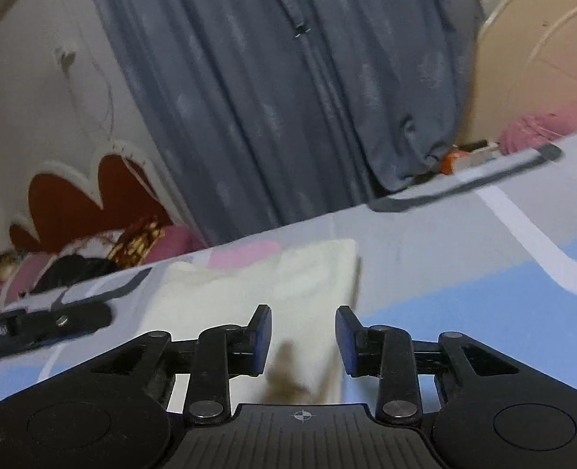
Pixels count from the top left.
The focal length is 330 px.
Input: Depth estimate for the point at (206, 78), please.
Output: 103.6 cm
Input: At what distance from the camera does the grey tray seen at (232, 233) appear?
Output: can't see any grey tray
Input: Depth reading at the smooth printed cotton-like bedsheet seen at (502, 309)?
Output: 17.6 cm
